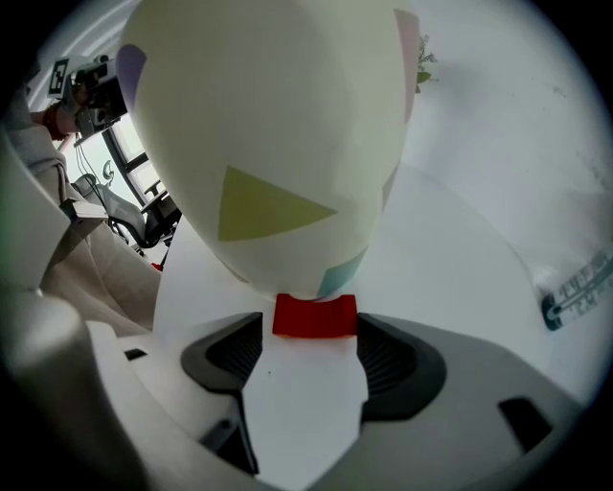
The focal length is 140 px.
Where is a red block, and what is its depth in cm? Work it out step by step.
Location: (314, 316)
Endpoints: (314, 339), (315, 301)
Size in the image = √((315 - 314)² + (339 - 301)²) = 38 px
Real size ≈ 2.9 cm
Depth = focal length · real size / size in the image = 140 · 2.9 / 38 = 10.7 cm
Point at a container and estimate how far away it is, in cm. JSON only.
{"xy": [278, 144], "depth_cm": 3.5}
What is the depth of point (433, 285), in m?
0.14
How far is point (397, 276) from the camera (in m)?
0.15
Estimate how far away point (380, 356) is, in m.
0.06
